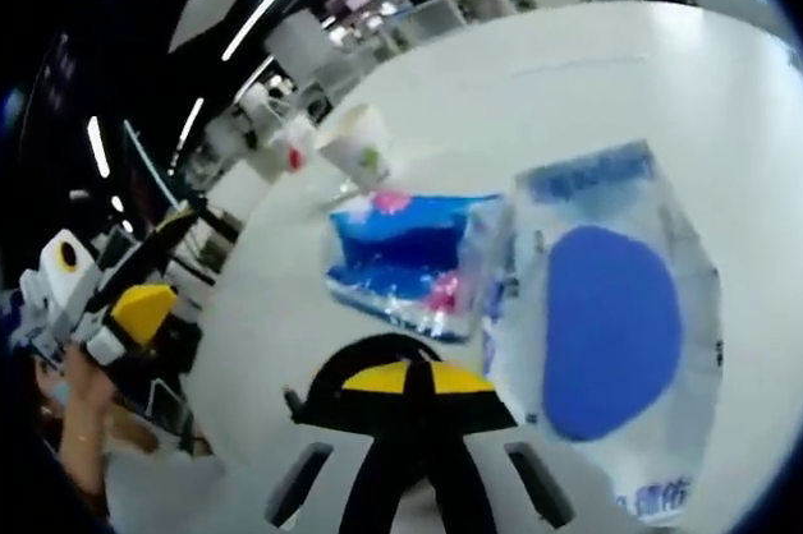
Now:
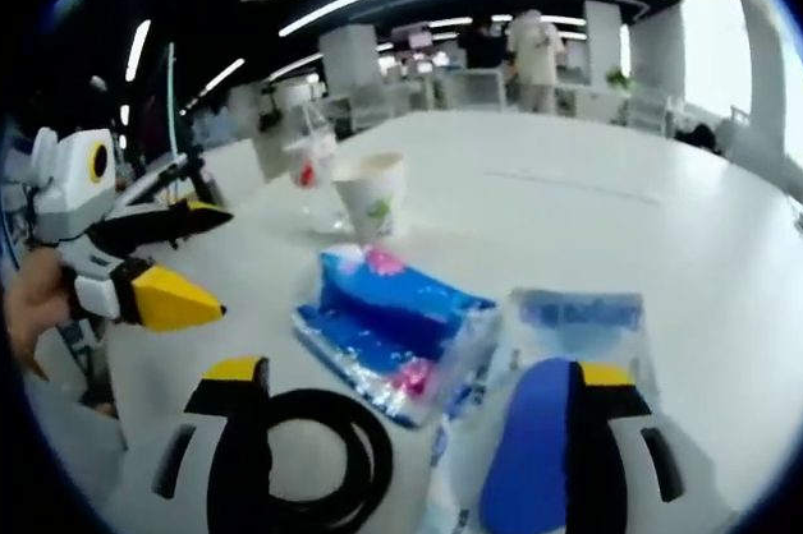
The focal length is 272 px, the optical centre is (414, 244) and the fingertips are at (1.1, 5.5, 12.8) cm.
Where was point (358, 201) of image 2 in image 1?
[346, 157]
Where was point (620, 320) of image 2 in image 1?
[632, 171]
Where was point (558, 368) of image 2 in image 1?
[585, 235]
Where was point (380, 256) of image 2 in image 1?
[385, 197]
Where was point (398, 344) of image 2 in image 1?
[423, 266]
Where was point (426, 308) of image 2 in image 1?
[431, 220]
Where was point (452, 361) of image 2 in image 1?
[476, 262]
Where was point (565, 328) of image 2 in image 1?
[579, 196]
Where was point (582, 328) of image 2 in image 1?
[596, 191]
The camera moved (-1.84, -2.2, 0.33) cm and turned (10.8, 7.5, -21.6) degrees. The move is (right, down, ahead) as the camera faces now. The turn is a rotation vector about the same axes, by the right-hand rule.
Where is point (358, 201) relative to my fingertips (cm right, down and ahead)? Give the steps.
Same point in image 1: (346, 157)
Lens distortion: small
With the camera's turn undone = (346, 157) rotated by (-10.8, -7.5, 21.6) degrees = (339, 183)
Shift in x = 339 - 358 = -19 px
Pixels from centre = 339 - 414 = -75 px
Depth = (focal length * move right - pixels from centre * move ahead) / shift = (272 * (-1.84) - (-75) * 0.33) / (-19) = (-500.48 - (-24.75)) / (-19) = -475.73 / (-19) = 25.0 cm
Right of the camera ≈ -5.3 cm
Down from the camera ≈ -4.1 cm
Offset = (right, down, depth) - fingertips = (-5.3, -4.1, 25.0) - (1.1, 5.5, 12.8) = (-6.4, -9.6, 12.2) cm
Between the fingers? no
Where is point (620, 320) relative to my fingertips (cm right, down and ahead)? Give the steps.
Same point in image 1: (632, 171)
Lens distortion: large, but it mostly cancels out here
With the camera's turn undone = (632, 171) rotated by (-10.8, -7.5, 21.6) degrees = (580, 297)
Shift in x = 580 - 620 = -40 px
Pixels from centre = 580 - 414 = 166 px
Depth = (focal length * move right - pixels from centre * move ahead) / shift = (272 * (-1.84) - 166 * 0.33) / (-40) = (-500.48 - 54.78) / (-40) = -555.26 / (-40) = 13.9 cm
Right of the camera ≈ 13.8 cm
Down from the camera ≈ 5.1 cm
Offset = (right, down, depth) - fingertips = (13.8, 5.1, 13.9) - (1.1, 5.5, 12.8) = (12.7, -0.4, 1.1) cm
Between the fingers? no
